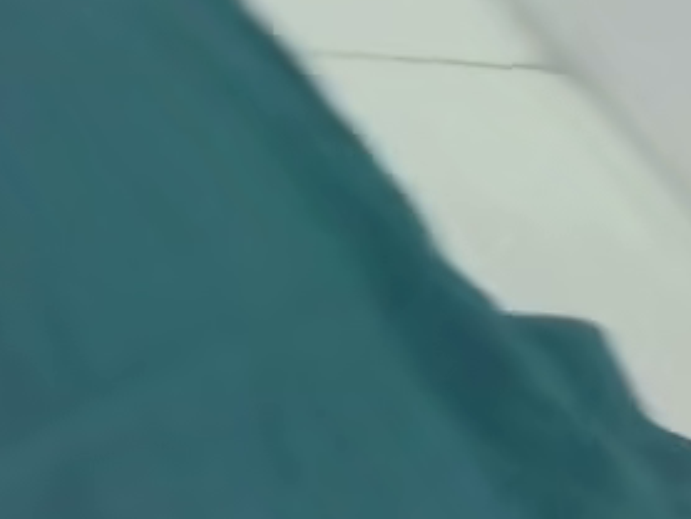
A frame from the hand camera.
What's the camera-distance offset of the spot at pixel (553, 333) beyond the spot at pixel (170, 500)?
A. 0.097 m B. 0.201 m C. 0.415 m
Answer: B.
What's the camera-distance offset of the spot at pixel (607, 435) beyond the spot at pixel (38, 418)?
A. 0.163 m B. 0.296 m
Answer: A.
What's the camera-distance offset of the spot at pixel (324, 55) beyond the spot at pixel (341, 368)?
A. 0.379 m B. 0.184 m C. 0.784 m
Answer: B.
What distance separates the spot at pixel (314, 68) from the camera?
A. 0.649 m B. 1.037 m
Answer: A.
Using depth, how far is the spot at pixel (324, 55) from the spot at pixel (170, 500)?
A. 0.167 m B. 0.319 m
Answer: B.
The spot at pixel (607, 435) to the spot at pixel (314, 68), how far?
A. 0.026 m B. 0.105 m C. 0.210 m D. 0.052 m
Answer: C.
